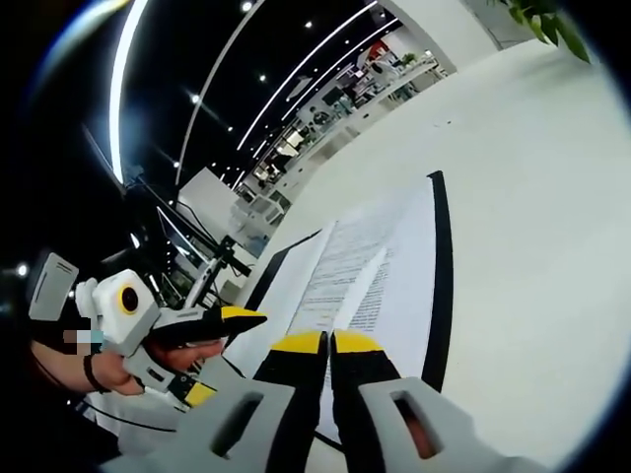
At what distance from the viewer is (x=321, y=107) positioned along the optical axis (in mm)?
4790

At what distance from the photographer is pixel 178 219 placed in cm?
63.7

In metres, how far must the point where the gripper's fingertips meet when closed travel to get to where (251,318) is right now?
0.11

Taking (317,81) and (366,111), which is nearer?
(366,111)

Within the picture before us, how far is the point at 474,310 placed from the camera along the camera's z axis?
109mm

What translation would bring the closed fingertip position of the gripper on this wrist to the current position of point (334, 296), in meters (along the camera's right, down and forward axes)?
(0.009, 0.001, 0.108)

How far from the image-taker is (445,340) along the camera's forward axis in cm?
11.2

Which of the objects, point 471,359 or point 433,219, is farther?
point 433,219

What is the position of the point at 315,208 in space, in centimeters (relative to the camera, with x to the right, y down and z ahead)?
(-2.4, -9.5, 60.1)

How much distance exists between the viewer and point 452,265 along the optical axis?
0.15 meters

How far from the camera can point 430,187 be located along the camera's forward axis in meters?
0.23

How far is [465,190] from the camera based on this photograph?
18.4cm

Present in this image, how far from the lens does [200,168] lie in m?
4.42

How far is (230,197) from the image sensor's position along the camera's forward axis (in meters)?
4.40

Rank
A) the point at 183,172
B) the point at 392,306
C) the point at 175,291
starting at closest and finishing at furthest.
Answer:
the point at 392,306 → the point at 175,291 → the point at 183,172

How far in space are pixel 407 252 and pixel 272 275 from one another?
0.36m

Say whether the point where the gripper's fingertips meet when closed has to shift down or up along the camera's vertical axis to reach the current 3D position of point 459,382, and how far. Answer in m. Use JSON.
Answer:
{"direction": "down", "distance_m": 0.024}

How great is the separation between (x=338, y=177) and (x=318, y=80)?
5944mm

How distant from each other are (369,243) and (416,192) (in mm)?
93

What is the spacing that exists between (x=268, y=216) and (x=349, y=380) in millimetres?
3561

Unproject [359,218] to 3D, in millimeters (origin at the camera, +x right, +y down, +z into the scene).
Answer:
(56, -35, 319)

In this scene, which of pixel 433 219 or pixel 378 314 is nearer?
pixel 378 314

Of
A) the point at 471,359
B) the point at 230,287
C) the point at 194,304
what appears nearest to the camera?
the point at 471,359

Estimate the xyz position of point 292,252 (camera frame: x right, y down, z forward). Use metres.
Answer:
(-0.070, 0.027, 0.472)

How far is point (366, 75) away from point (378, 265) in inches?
205.75

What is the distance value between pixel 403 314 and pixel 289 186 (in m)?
2.88

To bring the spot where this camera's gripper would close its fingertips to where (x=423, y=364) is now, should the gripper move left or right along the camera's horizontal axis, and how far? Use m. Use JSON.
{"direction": "right", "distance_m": 0.062}
